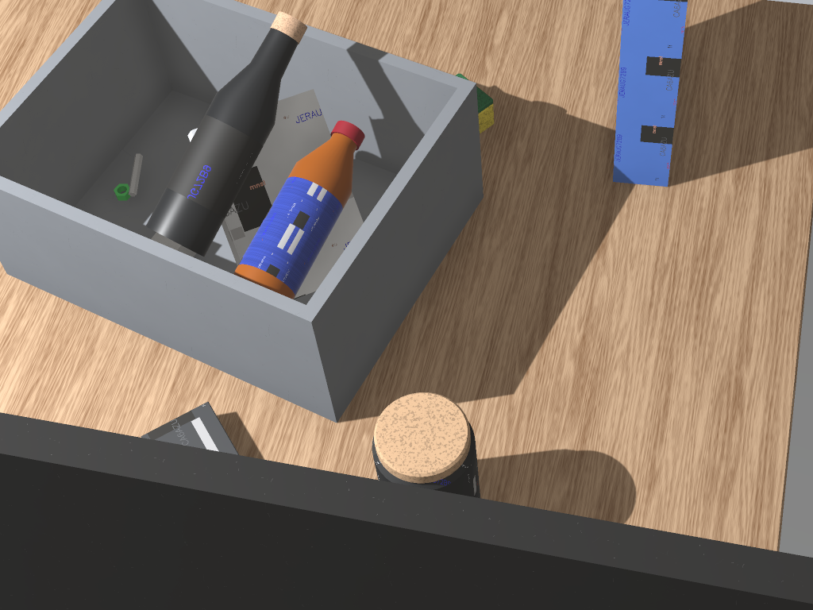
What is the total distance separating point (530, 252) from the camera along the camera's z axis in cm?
139.9

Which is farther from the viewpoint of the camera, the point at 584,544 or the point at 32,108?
the point at 32,108

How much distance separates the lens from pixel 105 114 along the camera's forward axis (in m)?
1.471

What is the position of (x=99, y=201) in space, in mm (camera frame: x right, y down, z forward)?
(-327, -110, 1482)

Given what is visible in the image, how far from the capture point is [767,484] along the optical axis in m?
1.232

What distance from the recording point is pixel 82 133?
56.96 inches

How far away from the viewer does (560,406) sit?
129.5 cm

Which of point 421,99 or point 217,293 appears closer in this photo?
point 217,293

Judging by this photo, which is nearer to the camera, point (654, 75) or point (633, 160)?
point (654, 75)

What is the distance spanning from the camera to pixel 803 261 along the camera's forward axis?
53.72 inches

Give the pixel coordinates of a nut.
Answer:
[121, 189]

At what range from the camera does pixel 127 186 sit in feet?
4.855

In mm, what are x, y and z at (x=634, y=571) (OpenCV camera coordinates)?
(93, 109, 569)

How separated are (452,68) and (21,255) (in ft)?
1.684

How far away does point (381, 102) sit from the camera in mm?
1383

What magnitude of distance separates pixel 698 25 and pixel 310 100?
49.2 cm

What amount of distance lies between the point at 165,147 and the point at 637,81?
1.721 feet

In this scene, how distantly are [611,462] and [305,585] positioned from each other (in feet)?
2.072
